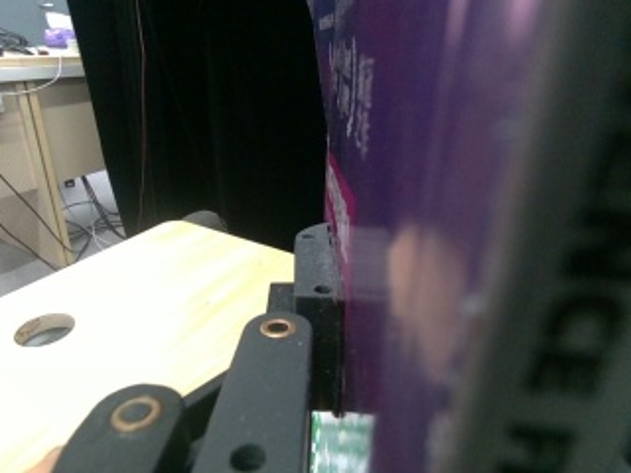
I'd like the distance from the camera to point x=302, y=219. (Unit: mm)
~1526 mm
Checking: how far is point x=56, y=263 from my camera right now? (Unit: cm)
~161 cm
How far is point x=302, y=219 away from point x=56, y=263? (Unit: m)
~0.97 m
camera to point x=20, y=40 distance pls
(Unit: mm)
~1472 mm
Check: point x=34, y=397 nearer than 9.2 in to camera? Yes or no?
no
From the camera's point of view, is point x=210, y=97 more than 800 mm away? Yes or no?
yes
